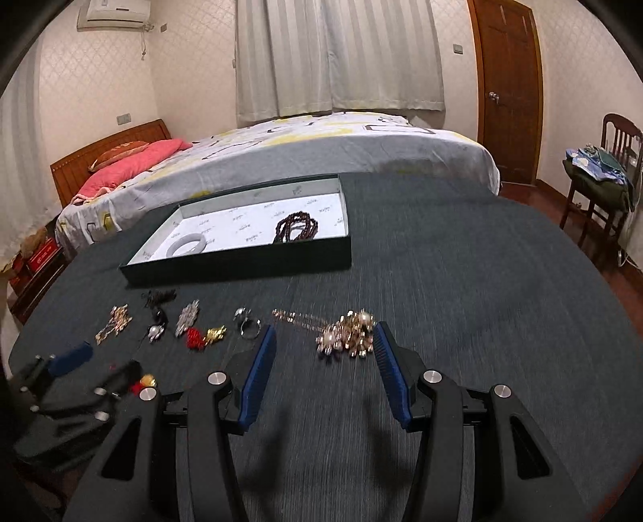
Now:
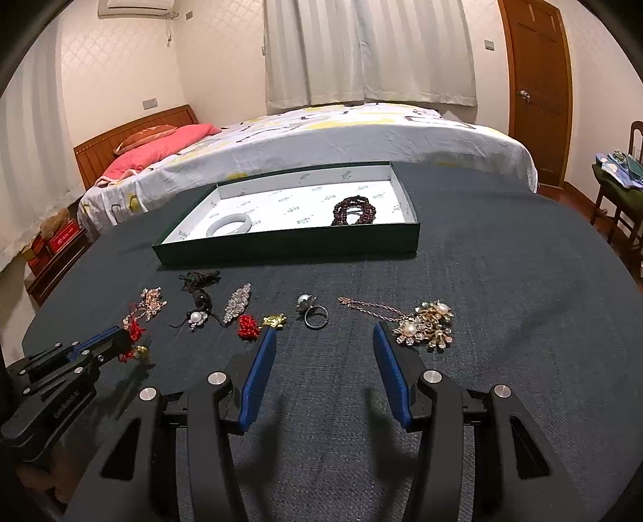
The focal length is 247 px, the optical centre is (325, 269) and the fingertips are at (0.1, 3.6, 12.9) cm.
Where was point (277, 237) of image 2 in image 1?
[226, 255]
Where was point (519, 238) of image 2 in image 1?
[466, 243]
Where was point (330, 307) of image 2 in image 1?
[264, 320]
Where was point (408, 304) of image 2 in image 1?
[336, 314]
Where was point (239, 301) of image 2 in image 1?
[189, 316]
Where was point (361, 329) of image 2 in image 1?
[290, 339]
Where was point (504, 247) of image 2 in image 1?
[447, 253]
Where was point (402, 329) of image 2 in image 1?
[323, 338]
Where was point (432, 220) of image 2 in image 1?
[373, 231]
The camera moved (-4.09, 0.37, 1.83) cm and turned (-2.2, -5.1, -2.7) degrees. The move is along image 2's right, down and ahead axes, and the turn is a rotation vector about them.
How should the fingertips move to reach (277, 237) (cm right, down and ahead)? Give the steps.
In image 1: (226, 255)
Lens distortion: too large to triangulate
Estimated depth ≈ 24.0 cm
Right of the camera = (x − centre x) × depth ÷ focal length = (277 − 325) × 24.0 ÷ 247 = -4.7 cm
Down from the camera = (y − centre y) × depth ÷ focal length = (237 − 269) × 24.0 ÷ 247 = -3.1 cm
Offset = (right, down, depth) − fingertips = (-4.7, -3.1, 24.0) − (0.1, 3.6, 12.9) = (-4.8, -6.7, 11.1) cm
Between the fingers? no
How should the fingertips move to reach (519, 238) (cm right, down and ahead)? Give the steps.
In image 1: (466, 243)
Lens distortion: too large to triangulate
Estimated depth ≈ 23.3 cm
Right of the camera ≈ 23.9 cm
Down from the camera ≈ -3.8 cm
Offset = (right, down, depth) − fingertips = (23.9, -3.8, 23.3) − (0.1, 3.6, 12.9) = (23.8, -7.4, 10.4) cm
Between the fingers? no
